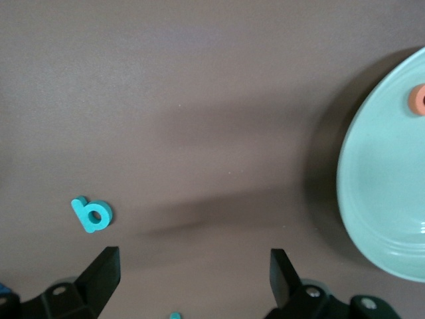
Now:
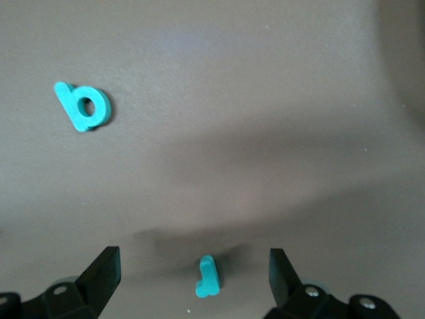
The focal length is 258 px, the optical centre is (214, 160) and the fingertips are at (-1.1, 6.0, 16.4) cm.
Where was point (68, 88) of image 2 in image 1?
[81, 202]
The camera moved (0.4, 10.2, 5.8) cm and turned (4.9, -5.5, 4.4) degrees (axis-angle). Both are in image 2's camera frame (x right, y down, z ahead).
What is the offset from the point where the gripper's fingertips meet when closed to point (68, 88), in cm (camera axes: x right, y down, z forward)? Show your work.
Same point in image 1: (81, 202)
Lens distortion: small
With the camera's turn undone = (81, 202) rotated by (-4.9, 5.5, -4.4) degrees = (113, 232)
Disparity in y = 232 - 88 = 144 px
Pixels from centre = 232 - 160 = 72 px
Depth = (focal length * move down - pixels from centre * move ahead) / disparity = (258 * 10.2 - 72 * 5.8) / 144 = (2631.6 - 417.6) / 144 = 2214 / 144 = 15.4 cm
Right of the camera: about -8.9 cm
Down from the camera: about -4.4 cm
Offset = (right, down, depth) - fingertips = (-8.9, -4.4, 15.4) - (-1.1, 6.0, 16.4) = (-7.8, -10.4, -1.0) cm
Is that point where the fingertips would close? no
